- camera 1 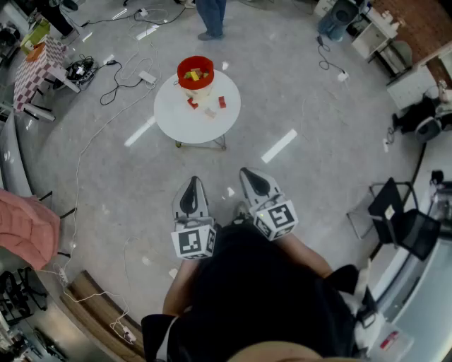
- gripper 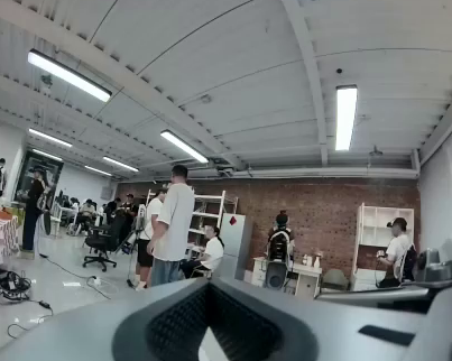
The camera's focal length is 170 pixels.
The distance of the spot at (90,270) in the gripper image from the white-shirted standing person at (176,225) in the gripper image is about 7 ft.
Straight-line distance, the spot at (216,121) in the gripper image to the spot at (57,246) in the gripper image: 13 ft.
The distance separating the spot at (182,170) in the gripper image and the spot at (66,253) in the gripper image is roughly 10 ft.
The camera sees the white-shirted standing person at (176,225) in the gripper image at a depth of 5 ft.
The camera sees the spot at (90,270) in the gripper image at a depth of 6 ft.
